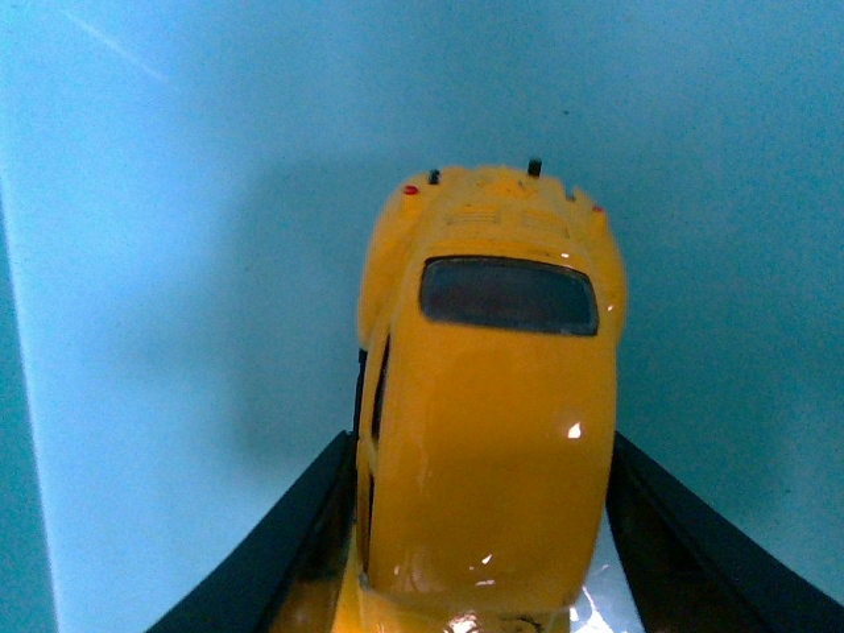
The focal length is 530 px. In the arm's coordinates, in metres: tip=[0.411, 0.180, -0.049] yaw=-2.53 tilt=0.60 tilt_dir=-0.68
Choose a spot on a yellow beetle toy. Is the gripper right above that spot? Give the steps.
Yellow beetle toy: at (491, 422)
Spot straight below the gripper: (467, 434)
Gap right in the image ≈ 0.005 m
Gap up in the image ≈ 0.005 m
Image right, in the arm's axes = (cos(yaw), sin(yaw)) = (cos(-2.53), sin(-2.53)) = (-0.819, -0.574)
Image up, in the arm's axes = (-sin(yaw), cos(yaw)) = (0.574, -0.819)
Move = gap right * image right + gap up * image up = 0.005 * (-0.819, -0.574) + 0.005 * (0.574, -0.819) = (-0.001, -0.007) m
New position = tip + move = (0.411, 0.180) + (-0.001, -0.007) = (0.410, 0.173) m
Length of the move = sqrt((-0.001)^2 + (-0.007)^2) = 0.007 m
Lined up (within 0.02 m)? 0.007 < 0.02, so yes
